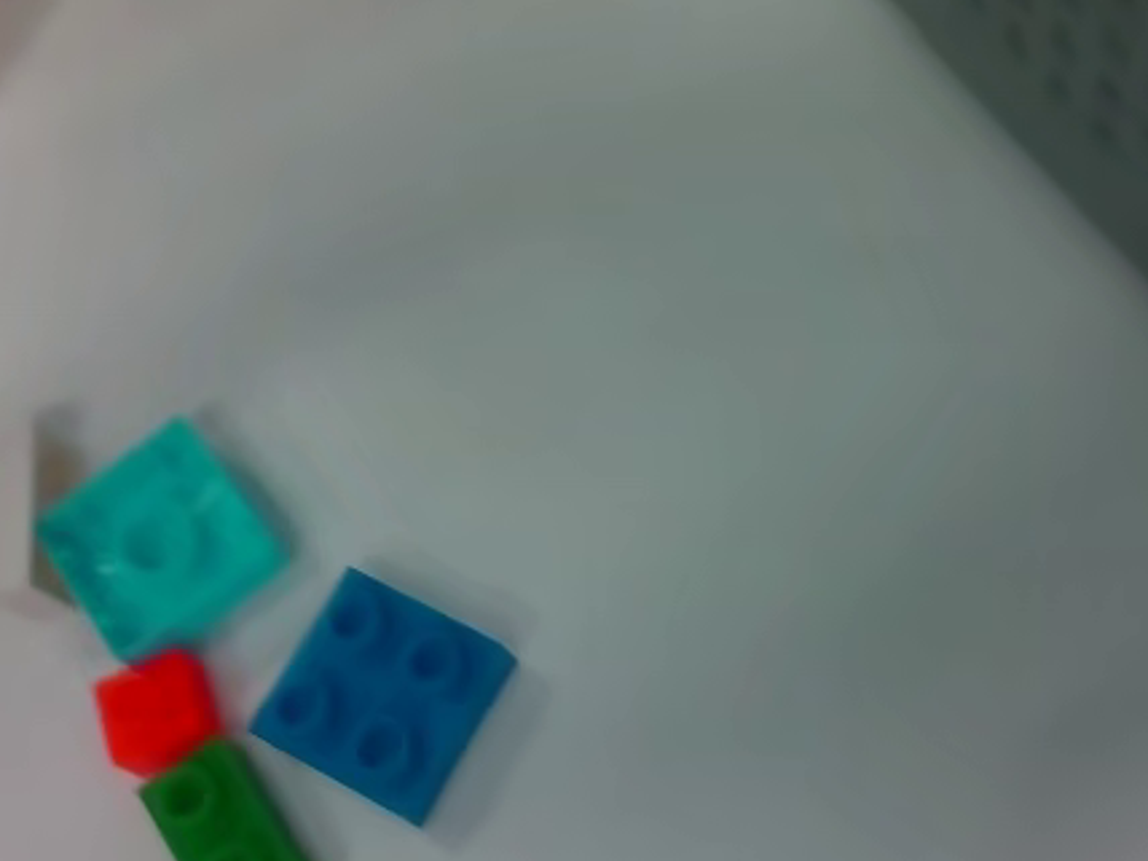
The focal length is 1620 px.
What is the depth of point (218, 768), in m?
0.262
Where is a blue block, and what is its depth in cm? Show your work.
Pixel: (390, 685)
Opposite edges: (334, 780), (431, 610)
Size in pixels = sqrt((431 - 334)**2 + (780 - 610)**2) = 196 px
Real size ~ 3.1 cm
Depth = focal length * real size / size in pixels = 1620 * 3.1 / 196 = 25.6 cm
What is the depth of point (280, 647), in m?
0.276
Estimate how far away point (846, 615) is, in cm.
26.0
